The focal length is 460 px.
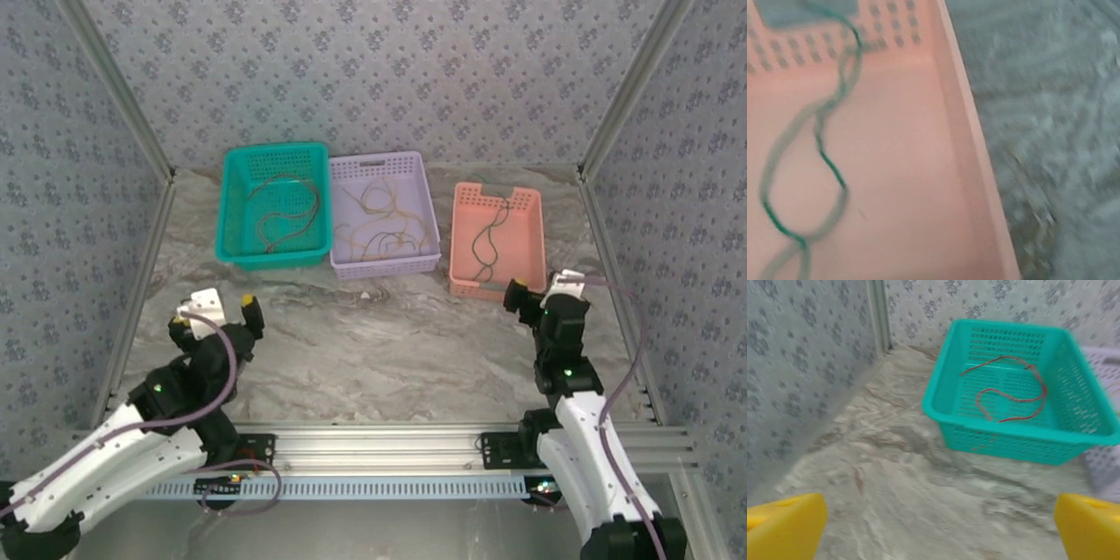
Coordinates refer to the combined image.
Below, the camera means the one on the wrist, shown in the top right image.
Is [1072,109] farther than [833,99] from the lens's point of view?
No

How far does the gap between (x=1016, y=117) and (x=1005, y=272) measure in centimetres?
19.5

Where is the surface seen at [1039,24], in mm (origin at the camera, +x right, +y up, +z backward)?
(99, 108, -437)

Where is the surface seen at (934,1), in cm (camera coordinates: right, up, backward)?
(0.0, 10.3, -34.9)

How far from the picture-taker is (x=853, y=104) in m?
0.383

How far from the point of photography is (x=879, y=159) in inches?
13.29

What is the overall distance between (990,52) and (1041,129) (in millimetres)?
105

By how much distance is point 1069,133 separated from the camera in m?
0.337

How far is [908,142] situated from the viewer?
1.137 ft

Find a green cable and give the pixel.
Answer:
(800, 244)

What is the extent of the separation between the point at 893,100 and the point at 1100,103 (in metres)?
0.162

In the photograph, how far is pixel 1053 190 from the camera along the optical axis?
0.992 ft

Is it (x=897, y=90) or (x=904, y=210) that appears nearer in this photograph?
(x=904, y=210)

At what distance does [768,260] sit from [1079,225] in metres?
0.197

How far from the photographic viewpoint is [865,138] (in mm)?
354

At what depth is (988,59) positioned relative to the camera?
1.341 feet

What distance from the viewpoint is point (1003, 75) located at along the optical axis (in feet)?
1.285

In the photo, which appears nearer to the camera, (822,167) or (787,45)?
(822,167)
